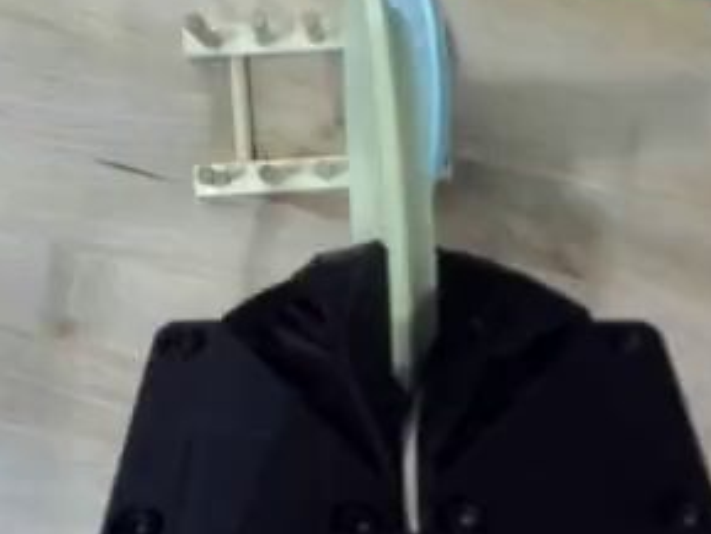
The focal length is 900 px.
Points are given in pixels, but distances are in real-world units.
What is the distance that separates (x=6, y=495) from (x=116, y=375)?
8.0cm

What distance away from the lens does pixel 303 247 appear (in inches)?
17.87

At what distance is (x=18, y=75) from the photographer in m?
0.445

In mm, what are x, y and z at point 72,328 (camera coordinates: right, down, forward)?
(-139, 30, 456)

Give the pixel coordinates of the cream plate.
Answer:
(394,141)

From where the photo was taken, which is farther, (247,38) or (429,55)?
(247,38)

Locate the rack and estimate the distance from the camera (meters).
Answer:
[269, 109], 0.448 meters

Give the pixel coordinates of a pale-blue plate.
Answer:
(426, 65)

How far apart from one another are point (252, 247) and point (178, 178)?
5.0 cm

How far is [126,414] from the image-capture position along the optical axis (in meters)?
0.460

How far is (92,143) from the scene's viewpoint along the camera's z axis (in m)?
0.448

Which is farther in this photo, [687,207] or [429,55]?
[687,207]

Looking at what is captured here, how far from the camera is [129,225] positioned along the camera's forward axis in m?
0.452

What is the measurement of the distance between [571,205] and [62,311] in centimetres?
26.0

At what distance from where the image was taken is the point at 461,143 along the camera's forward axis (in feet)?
1.477

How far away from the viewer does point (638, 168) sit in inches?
17.84

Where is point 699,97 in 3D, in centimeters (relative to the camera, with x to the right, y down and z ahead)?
(17.8, -8.7, 45.1)

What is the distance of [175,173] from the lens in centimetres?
45.0

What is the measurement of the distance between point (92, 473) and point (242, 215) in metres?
0.148
